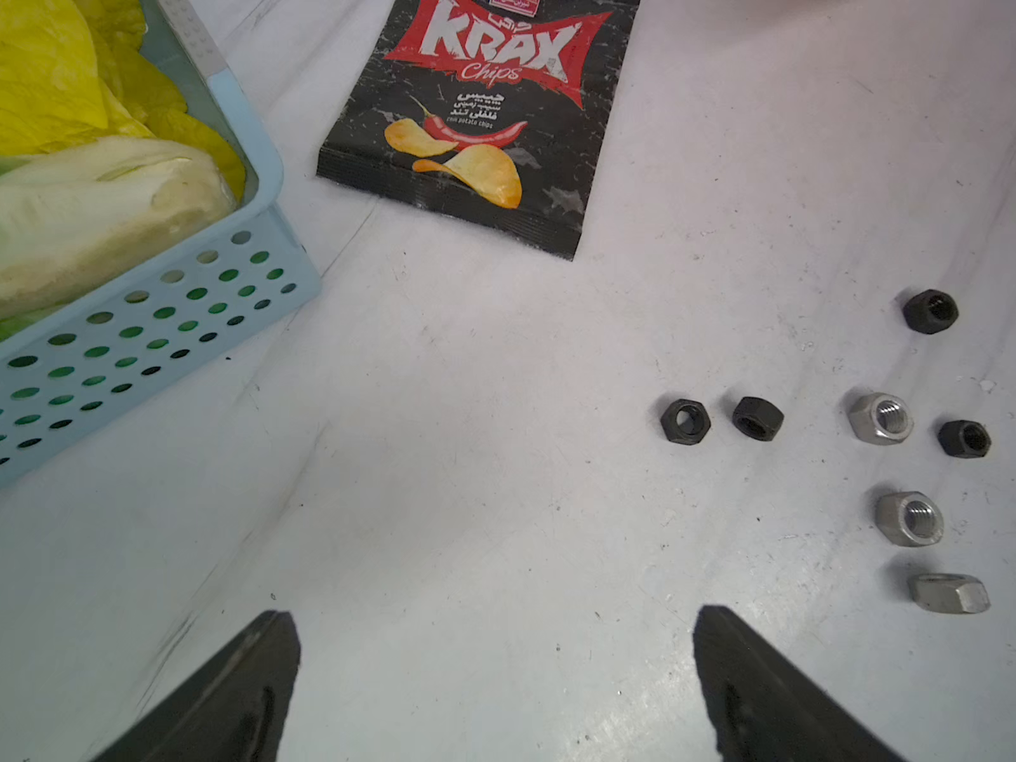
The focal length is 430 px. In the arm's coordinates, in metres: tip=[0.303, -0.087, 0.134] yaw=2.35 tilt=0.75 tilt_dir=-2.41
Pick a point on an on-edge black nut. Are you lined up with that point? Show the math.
On-edge black nut: at (755, 416)
Going straight down, the gripper lands at: (467, 562)
Error right in the image ~ 0.145 m
Error up in the image ~ 0.064 m
Image right, in the arm's axes = (cos(yaw), sin(yaw)) = (cos(2.35), sin(2.35)) = (-0.703, 0.711)
Image up, in the arm's axes = (-sin(yaw), cos(yaw)) = (-0.711, -0.703)
Move = error right * image right + error up * image up = 0.145 * (-0.703, 0.711) + 0.064 * (-0.711, -0.703) = (-0.147, 0.058) m
Goal = tip + move = (0.303, -0.087) + (-0.147, 0.058) = (0.156, -0.029) m
Distance to move = sqrt((-0.147)**2 + 0.058**2) = 0.158 m
Lined up (within 0.02 m)? 0.158 >= 0.02, so no
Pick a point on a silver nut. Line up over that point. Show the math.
Silver nut: at (908, 517)
Going straight down, the gripper lands at: (467, 562)
Error right in the image ~ 0.228 m
Error up in the image ~ 0.018 m
Image right, in the arm's axes = (cos(yaw), sin(yaw)) = (cos(2.35), sin(2.35)) = (-0.703, 0.711)
Image up, in the arm's axes = (-sin(yaw), cos(yaw)) = (-0.711, -0.703)
Move = error right * image right + error up * image up = 0.228 * (-0.703, 0.711) + 0.018 * (-0.711, -0.703) = (-0.173, 0.149) m
Goal = tip + move = (0.303, -0.087) + (-0.173, 0.149) = (0.130, 0.062) m
Distance to move = sqrt((-0.173)**2 + 0.149**2) = 0.228 m
Lined up before moving (within 0.02 m)? 0.228 >= 0.02, so no
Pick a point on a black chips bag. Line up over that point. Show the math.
Black chips bag: at (468, 131)
Going straight down, the gripper lands at: (467, 562)
Error right in the image ~ 0.001 m
Error up in the image ~ 0.226 m
Image right, in the arm's axes = (cos(yaw), sin(yaw)) = (cos(2.35), sin(2.35)) = (-0.703, 0.711)
Image up, in the arm's axes = (-sin(yaw), cos(yaw)) = (-0.711, -0.703)
Move = error right * image right + error up * image up = 0.001 * (-0.703, 0.711) + 0.226 * (-0.711, -0.703) = (-0.161, -0.158) m
Goal = tip + move = (0.303, -0.087) + (-0.161, -0.158) = (0.142, -0.245) m
Distance to move = sqrt((-0.161)**2 + (-0.158)**2) = 0.226 m
Lined up before moving (within 0.02 m)? 0.226 >= 0.02, so no
